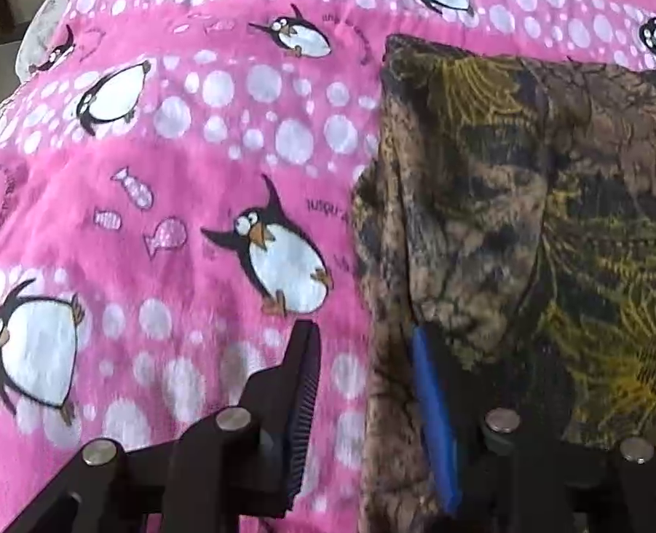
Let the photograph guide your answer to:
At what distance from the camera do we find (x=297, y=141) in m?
0.20

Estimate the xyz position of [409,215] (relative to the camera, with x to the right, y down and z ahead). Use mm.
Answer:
(29, -18, 156)

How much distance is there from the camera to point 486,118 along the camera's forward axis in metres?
0.19

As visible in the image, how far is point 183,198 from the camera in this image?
0.597ft

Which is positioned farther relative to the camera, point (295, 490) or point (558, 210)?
point (558, 210)

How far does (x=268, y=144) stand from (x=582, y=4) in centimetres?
25.5

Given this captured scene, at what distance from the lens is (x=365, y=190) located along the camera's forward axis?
188mm

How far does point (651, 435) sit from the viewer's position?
0.12 meters

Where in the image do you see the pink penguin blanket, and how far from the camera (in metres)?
(178, 174), 0.186 metres

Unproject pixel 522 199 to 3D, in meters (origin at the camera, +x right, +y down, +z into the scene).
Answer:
(0.078, -0.026, 0.165)

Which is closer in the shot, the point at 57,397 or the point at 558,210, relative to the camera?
the point at 57,397

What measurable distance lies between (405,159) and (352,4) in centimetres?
15.6

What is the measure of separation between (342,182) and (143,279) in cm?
9.7

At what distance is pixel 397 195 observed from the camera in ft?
0.53

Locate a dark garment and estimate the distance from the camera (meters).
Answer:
(600, 218), 0.164 meters

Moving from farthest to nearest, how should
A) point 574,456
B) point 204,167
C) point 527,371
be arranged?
point 204,167 > point 527,371 > point 574,456

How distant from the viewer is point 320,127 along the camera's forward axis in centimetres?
21.0

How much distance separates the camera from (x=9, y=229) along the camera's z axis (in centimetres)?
17.7

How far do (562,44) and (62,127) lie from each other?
323 mm
